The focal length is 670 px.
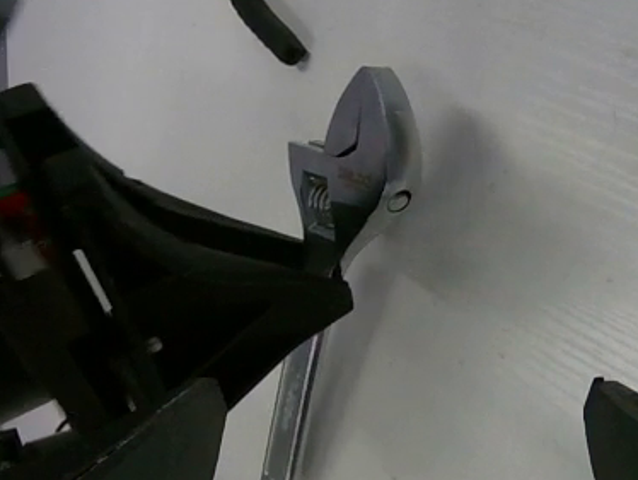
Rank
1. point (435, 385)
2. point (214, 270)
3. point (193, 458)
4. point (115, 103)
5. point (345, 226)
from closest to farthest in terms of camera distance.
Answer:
point (193, 458)
point (214, 270)
point (345, 226)
point (435, 385)
point (115, 103)

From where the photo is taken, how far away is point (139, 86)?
42.6 centimetres

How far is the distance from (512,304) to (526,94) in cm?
7.0

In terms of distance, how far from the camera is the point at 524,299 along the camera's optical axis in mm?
224

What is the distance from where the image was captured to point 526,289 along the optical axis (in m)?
0.223

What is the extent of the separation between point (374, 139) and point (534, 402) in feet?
0.346

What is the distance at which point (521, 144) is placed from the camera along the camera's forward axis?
219 mm

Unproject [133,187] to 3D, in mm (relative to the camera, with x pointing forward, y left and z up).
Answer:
(224, 58, 16)

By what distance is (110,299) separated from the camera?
0.188m

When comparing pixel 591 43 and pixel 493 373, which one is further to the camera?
pixel 493 373

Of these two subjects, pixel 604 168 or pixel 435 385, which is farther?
pixel 435 385

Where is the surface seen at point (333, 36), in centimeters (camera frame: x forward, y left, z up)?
(28.5, -0.7, 8.3)

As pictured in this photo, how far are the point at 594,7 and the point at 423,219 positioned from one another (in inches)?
3.78

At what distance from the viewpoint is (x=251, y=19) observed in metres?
0.310

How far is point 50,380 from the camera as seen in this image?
0.602 ft

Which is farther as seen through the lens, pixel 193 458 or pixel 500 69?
pixel 500 69

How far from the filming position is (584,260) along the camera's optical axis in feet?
0.671

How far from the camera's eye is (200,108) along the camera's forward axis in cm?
37.4

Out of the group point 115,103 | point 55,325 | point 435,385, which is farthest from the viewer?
point 115,103

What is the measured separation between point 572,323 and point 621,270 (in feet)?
0.083

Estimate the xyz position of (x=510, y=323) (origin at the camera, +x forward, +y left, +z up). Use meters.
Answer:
(0.229, -0.068, -0.029)

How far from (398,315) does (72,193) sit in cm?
14.5

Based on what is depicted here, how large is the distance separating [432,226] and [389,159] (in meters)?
0.054
